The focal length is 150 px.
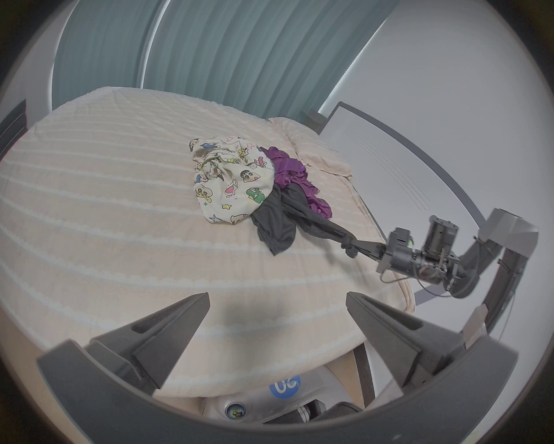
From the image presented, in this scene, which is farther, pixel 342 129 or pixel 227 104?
pixel 227 104

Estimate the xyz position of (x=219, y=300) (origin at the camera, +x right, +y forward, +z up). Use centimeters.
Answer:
(-9.8, 22.9, -13.4)

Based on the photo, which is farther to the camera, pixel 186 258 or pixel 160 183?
pixel 160 183

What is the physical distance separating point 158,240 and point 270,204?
0.864 ft

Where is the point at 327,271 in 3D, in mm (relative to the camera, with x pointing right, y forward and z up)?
(139, 384, -133)

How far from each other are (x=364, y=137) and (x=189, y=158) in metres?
1.02

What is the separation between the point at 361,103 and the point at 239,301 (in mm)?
1437

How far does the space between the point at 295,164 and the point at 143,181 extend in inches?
16.50

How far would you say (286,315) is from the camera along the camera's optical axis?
0.860ft

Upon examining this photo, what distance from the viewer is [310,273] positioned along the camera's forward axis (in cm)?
35.4

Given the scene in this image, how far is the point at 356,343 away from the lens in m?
0.28

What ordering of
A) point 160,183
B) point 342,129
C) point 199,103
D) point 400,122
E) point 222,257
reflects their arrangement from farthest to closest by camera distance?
point 342,129 → point 199,103 → point 400,122 → point 160,183 → point 222,257

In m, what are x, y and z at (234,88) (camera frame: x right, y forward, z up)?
(-0.391, 1.076, 1.233)

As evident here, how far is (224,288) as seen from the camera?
246 millimetres

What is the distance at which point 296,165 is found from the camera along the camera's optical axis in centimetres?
44.8

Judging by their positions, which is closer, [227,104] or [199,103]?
[199,103]

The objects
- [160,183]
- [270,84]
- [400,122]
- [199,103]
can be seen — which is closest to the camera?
[160,183]

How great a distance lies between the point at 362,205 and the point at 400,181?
0.25 meters

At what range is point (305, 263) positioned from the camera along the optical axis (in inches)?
14.34

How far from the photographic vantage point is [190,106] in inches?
26.84

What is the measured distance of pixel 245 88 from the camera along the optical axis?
3.589 ft

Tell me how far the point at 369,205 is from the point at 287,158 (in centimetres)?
61.5

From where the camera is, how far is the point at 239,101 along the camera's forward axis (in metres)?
1.18
